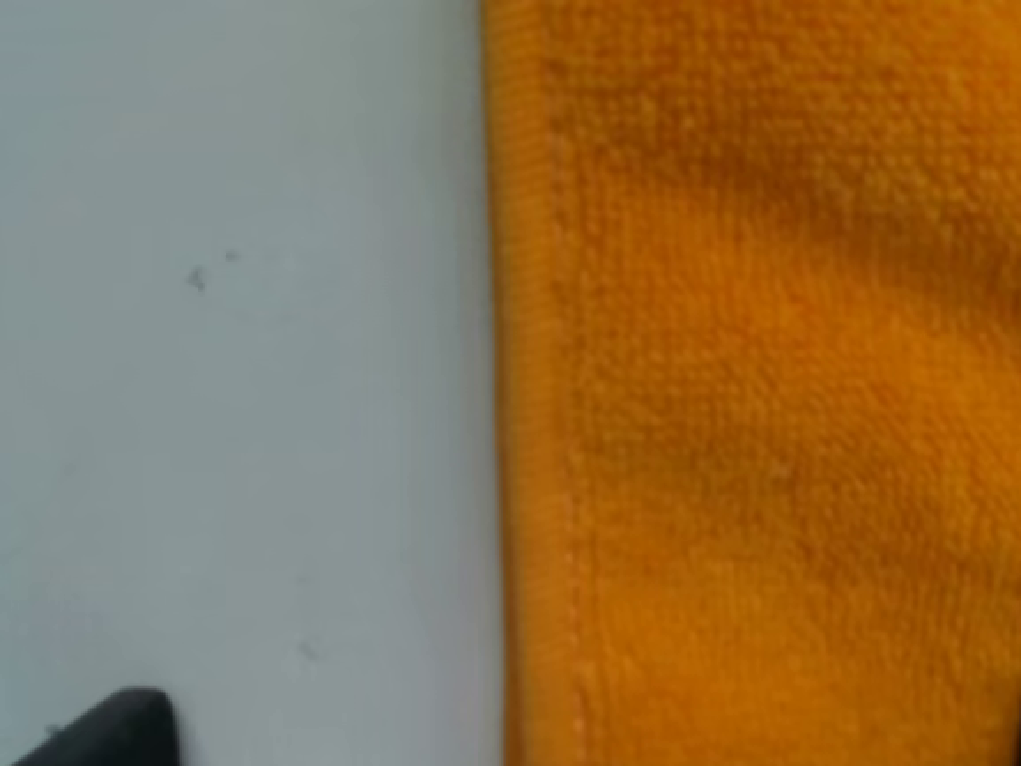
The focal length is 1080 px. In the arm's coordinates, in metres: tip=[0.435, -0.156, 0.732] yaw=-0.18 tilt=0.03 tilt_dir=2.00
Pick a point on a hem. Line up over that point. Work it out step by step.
Hem: at (533, 533)
Spot straight below the gripper: (592, 694)
Offset right in the image ~ -0.006 m
Offset up in the image ~ 0.023 m
Image right, in the arm's axes = (cos(yaw), sin(yaw)) = (cos(-0.18), sin(-0.18)) = (0.984, -0.179)
Image up, in the arm's axes = (-sin(yaw), cos(yaw)) = (0.179, 0.984)
Move = offset right * image right + offset up * image up = -0.006 * (0.984, -0.179) + 0.023 * (0.179, 0.984) = (-0.002, 0.024) m
Target = tip + move = (0.435, -0.156) + (-0.002, 0.024) = (0.433, -0.132) m
Length of the move = sqrt((-0.002)**2 + 0.024**2) = 0.024 m
Lined up before moving (within 0.02 m)? 0.024 >= 0.02, so no
